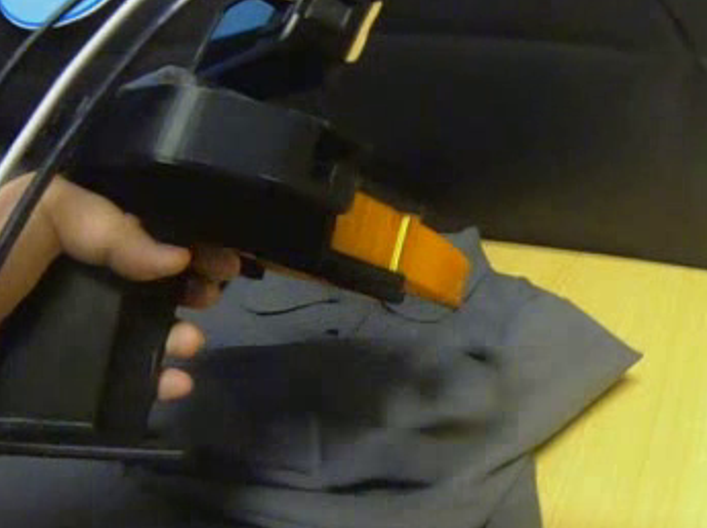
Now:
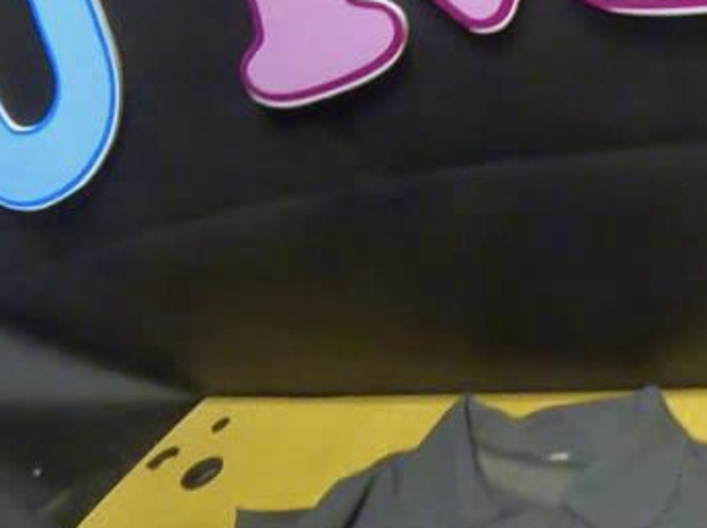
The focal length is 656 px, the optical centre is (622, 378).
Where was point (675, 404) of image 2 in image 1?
[489, 248]
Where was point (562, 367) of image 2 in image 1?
[405, 209]
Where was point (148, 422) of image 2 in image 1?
hidden
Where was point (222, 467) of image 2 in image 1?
hidden
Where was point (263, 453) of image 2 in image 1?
hidden
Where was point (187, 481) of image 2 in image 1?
hidden
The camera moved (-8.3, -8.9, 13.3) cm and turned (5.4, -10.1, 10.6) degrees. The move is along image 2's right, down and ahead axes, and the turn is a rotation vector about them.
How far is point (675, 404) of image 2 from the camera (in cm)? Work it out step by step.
In image 1: (489, 248)
Lens distortion: too large to triangulate
Depth ≈ 52.7 cm
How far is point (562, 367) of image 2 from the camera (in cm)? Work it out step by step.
In image 1: (405, 209)
Lens distortion: too large to triangulate
Depth ≈ 52.2 cm
